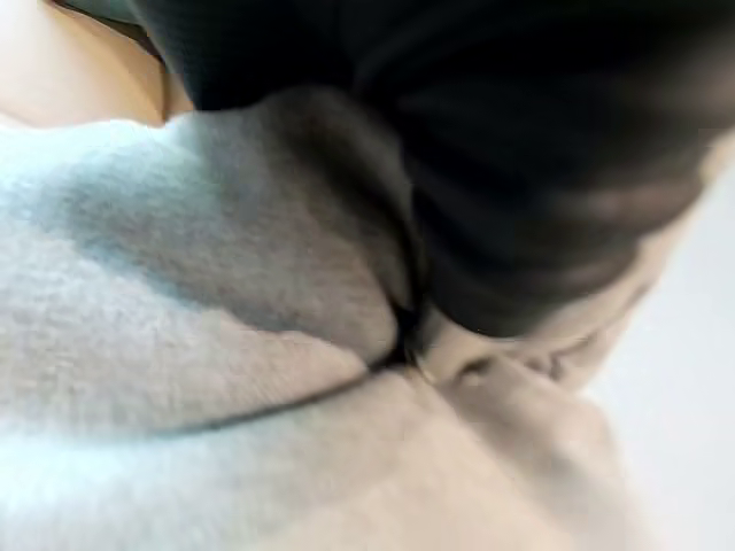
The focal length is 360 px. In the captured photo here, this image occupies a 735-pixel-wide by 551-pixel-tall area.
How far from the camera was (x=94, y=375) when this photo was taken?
0.06 metres

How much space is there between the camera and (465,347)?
0.08 meters

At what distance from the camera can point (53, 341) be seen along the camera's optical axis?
0.06 meters

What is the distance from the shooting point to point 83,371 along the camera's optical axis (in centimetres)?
6.1

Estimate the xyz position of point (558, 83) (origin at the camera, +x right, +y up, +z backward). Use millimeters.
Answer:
(22, 26, -44)

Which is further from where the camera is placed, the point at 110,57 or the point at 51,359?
the point at 110,57

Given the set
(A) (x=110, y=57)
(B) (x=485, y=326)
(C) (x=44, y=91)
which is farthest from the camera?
(A) (x=110, y=57)

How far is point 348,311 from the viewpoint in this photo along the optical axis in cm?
6.7

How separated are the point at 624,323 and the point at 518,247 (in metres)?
0.06

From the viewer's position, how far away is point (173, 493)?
59mm

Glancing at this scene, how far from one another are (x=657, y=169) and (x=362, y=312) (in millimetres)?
49

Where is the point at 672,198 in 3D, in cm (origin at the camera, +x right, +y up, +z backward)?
(4.2, 1.4, -5.1)

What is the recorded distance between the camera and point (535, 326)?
0.249 ft

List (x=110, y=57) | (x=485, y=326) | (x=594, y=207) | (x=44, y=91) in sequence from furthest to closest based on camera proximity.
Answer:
(x=110, y=57) → (x=44, y=91) → (x=485, y=326) → (x=594, y=207)

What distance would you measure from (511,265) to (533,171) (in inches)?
0.63

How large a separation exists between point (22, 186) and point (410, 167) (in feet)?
0.22

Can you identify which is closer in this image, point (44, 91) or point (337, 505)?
point (337, 505)

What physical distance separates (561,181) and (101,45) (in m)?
0.56

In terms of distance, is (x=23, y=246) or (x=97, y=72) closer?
(x=23, y=246)

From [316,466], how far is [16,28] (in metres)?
0.49

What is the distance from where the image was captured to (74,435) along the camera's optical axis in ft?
0.20

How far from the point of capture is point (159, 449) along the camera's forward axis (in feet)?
0.20

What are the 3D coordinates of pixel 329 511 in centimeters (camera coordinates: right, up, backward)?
(-0.8, -3.8, -6.4)
